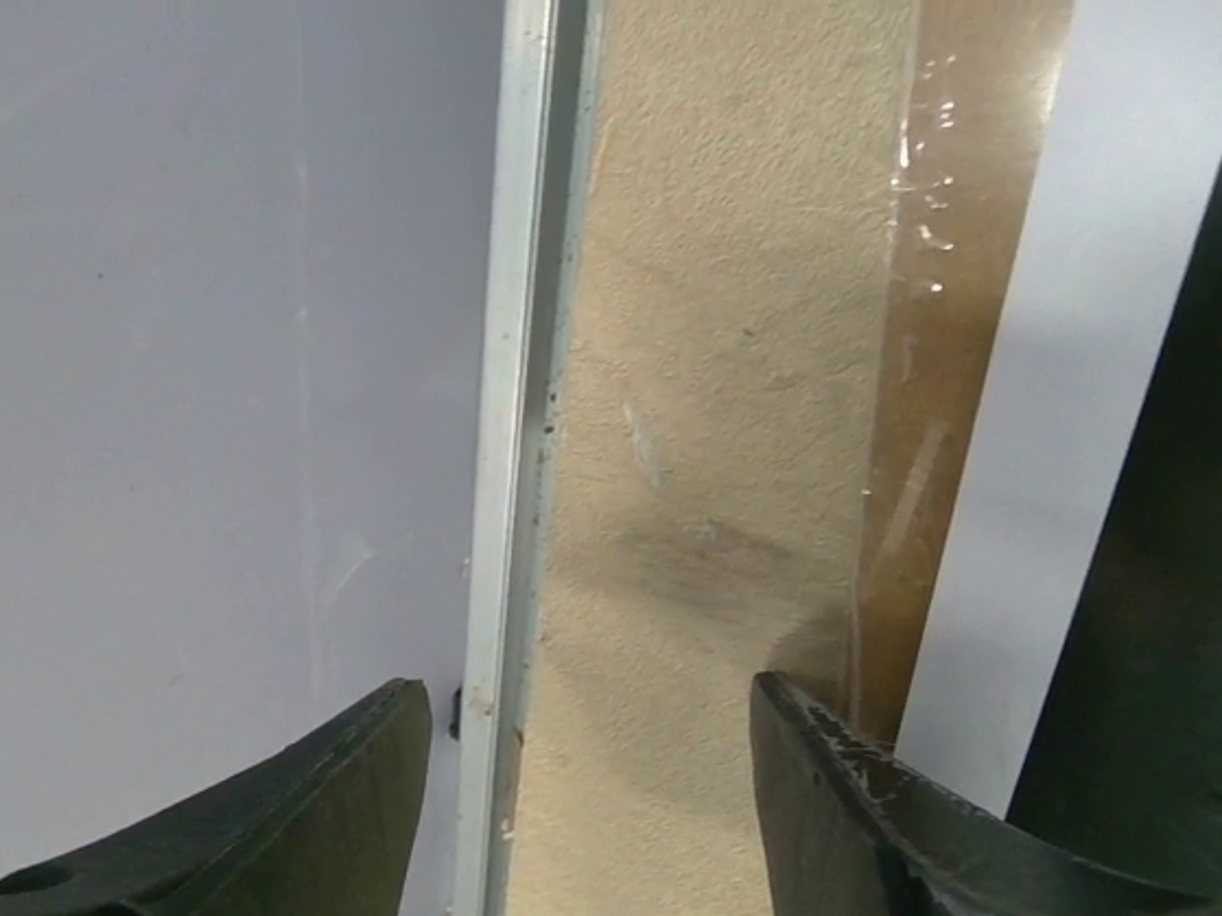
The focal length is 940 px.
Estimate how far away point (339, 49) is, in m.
0.151
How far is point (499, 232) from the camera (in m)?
0.166
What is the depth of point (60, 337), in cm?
13.5
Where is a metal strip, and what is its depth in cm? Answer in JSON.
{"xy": [1157, 53], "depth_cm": 9.0}
